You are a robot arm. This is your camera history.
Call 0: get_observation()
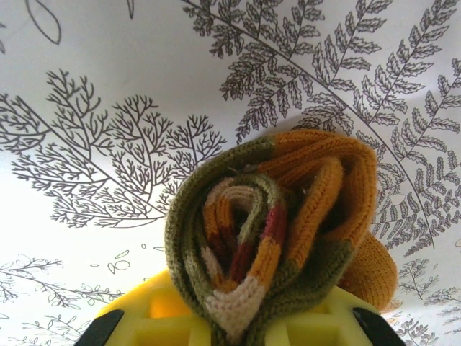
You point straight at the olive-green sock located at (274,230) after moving 0.8 cm right and 3.1 cm up.
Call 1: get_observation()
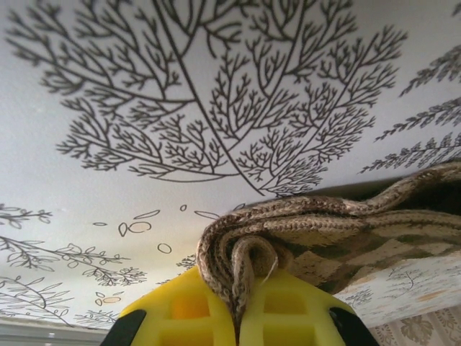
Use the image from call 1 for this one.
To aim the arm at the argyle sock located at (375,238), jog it 4.3 cm right and 1.5 cm up.
